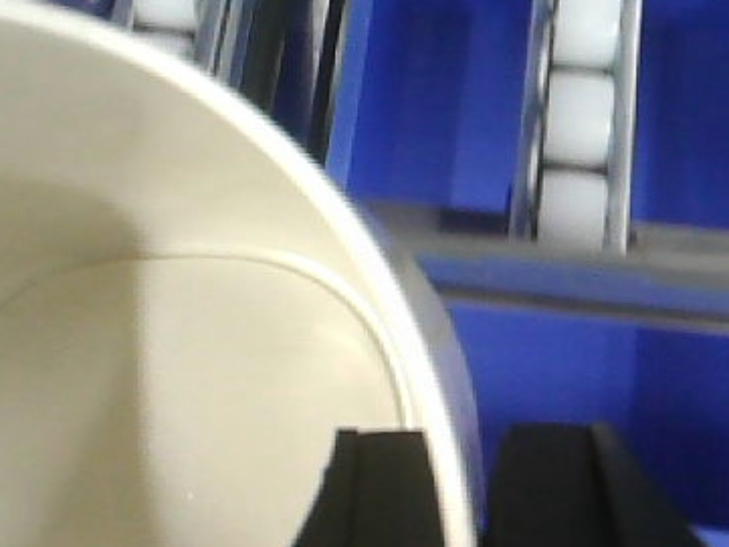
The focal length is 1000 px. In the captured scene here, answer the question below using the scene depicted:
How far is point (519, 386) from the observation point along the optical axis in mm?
935

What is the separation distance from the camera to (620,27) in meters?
0.33

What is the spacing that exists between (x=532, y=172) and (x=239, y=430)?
197 mm

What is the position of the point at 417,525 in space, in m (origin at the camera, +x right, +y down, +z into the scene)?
(0.005, 0.023, 0.094)

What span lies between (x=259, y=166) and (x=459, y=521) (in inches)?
2.70

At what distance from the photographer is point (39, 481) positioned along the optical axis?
0.600ft

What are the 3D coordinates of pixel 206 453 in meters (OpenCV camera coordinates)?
(-0.027, 0.031, 0.179)

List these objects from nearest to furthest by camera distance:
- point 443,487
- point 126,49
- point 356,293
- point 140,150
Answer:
1. point 443,487
2. point 126,49
3. point 140,150
4. point 356,293

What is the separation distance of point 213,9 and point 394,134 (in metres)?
0.54

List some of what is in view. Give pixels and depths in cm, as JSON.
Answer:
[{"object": "white bin", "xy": [91, 445], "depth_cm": 18.3}]

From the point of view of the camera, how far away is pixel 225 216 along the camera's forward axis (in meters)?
0.17

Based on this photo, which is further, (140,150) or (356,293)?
(356,293)

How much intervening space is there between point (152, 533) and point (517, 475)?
0.09 metres

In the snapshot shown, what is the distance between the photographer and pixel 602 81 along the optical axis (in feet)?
1.07

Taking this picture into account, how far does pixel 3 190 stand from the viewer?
164mm

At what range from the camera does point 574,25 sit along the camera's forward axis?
1.089ft

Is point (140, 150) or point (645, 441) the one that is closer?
point (140, 150)

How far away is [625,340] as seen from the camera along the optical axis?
2.962 feet
